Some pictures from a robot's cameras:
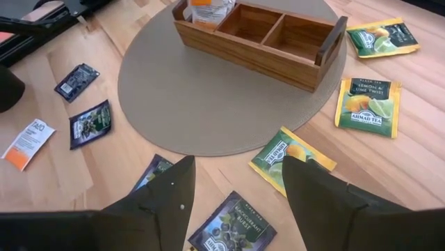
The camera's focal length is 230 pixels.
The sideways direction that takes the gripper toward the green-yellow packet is right.
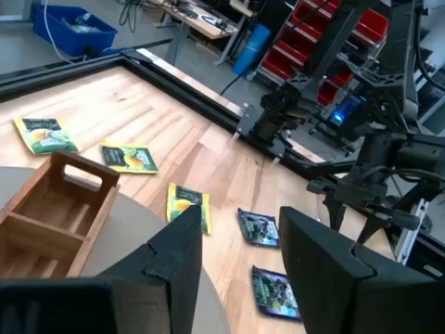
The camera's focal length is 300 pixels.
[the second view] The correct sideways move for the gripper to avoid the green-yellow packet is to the right.
